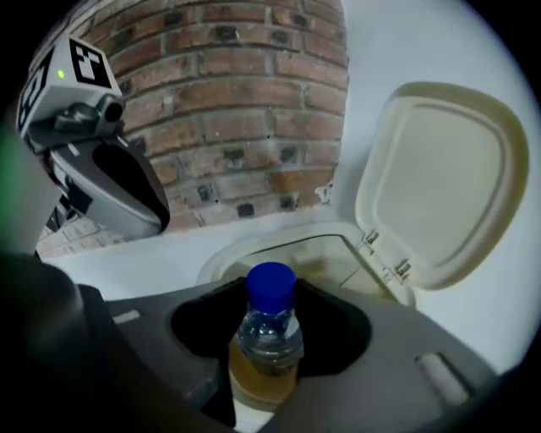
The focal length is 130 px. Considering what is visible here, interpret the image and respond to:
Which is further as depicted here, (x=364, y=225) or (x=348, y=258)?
(x=348, y=258)

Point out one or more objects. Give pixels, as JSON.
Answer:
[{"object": "clear bottle", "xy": [269, 343]}]

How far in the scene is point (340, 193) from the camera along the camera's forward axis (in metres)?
0.32

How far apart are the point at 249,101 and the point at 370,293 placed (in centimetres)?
40.7

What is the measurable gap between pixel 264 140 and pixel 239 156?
56 millimetres

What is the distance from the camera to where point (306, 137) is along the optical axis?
24.1 centimetres

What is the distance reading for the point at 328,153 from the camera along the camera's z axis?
0.28 m

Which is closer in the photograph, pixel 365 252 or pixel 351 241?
pixel 365 252

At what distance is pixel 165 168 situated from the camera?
0.632 feet

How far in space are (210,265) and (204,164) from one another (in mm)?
180

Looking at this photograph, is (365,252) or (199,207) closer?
(365,252)

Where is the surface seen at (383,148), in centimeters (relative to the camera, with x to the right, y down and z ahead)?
(15.3, -9.3, 12.9)

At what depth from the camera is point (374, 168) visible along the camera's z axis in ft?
0.49

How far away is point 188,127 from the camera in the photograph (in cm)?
16.8

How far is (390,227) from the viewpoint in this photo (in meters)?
0.15

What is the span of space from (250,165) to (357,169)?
9.35 inches

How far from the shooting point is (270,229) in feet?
1.01

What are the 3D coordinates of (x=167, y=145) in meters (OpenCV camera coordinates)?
(-0.184, -0.125, 0.172)
